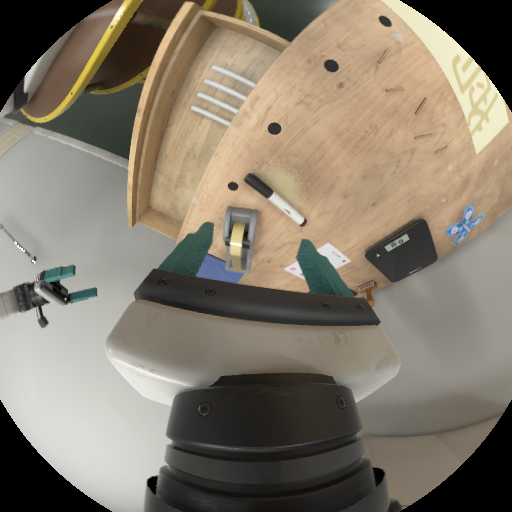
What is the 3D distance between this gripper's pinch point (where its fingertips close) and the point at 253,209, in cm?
14.3

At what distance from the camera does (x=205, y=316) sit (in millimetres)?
55

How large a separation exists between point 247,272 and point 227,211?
0.15m

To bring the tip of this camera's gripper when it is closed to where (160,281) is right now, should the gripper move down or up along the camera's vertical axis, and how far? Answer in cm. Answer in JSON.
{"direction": "down", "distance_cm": 2.7}

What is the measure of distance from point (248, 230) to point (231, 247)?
53mm

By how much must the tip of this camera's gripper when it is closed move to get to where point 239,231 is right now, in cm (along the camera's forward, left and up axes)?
(11.3, 2.9, 2.6)

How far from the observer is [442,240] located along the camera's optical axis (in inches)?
10.67

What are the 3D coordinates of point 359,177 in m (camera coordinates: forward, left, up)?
(0.226, -0.163, 0.123)

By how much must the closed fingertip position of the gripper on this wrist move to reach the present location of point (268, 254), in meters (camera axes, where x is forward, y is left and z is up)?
(0.238, -0.029, -0.012)

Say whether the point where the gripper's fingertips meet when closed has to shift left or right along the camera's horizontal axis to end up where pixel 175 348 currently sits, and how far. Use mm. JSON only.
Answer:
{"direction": "left", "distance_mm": 24}

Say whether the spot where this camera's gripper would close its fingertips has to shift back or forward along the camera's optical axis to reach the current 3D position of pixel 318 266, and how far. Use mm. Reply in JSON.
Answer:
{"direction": "back", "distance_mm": 51}

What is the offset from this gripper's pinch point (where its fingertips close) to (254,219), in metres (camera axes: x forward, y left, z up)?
(0.114, 0.004, 0.047)

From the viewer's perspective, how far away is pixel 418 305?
0.35 metres

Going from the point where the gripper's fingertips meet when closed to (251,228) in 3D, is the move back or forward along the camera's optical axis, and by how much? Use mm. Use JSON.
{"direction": "forward", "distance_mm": 118}

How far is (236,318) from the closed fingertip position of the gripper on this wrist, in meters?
0.13

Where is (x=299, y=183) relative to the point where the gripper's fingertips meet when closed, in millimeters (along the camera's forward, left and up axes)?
(73, -68, 99)

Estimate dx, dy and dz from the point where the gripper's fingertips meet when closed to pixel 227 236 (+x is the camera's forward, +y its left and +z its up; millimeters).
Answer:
(128, 52, 19)

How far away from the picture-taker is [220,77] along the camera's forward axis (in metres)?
0.22

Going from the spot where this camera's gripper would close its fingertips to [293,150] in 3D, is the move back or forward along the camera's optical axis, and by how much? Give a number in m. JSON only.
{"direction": "forward", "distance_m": 0.030}
